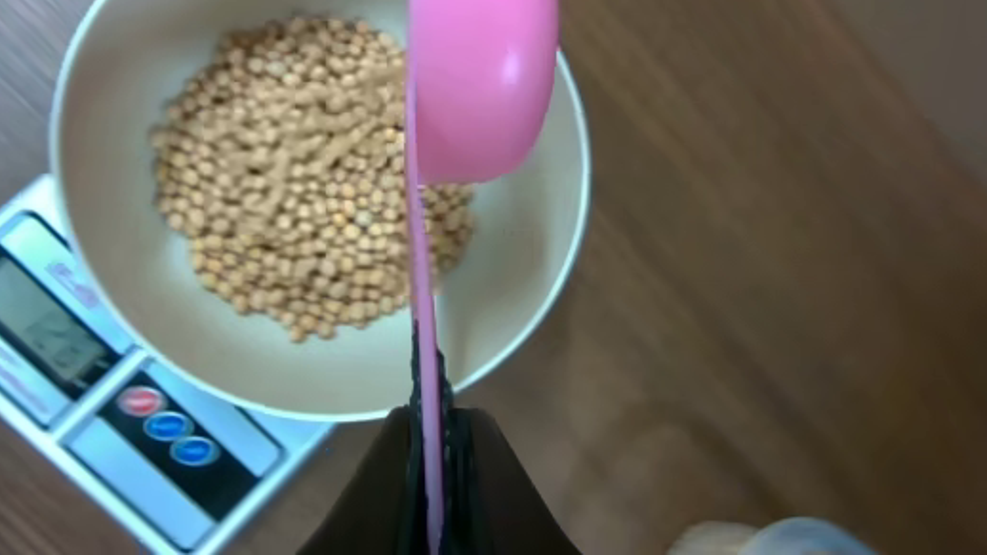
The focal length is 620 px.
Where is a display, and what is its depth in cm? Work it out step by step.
Location: (4, 290)
Edges: (20, 339), (55, 301)
Size in the image = √((55 − 20)² + (339 − 301)²) = 52 px
Actual size ≈ 1.9 cm
Distance = focal length × actual size ÷ size in the image = 620 × 1.9 ÷ 52 = 22.7 cm
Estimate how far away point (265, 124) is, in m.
0.234
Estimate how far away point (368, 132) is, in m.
0.248
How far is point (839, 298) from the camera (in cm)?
37.5
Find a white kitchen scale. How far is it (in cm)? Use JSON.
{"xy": [178, 458], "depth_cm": 24.3}
